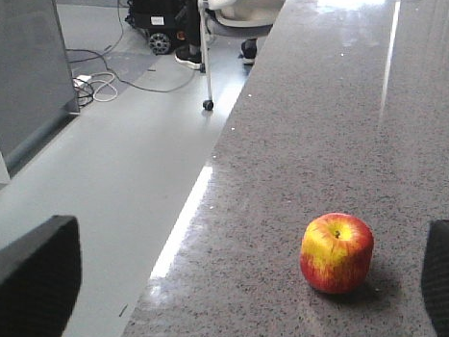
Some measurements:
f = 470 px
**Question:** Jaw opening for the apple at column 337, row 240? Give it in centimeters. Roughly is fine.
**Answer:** My estimate is 7 cm.

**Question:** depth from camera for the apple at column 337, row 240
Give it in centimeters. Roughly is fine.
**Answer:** Looks like 45 cm.

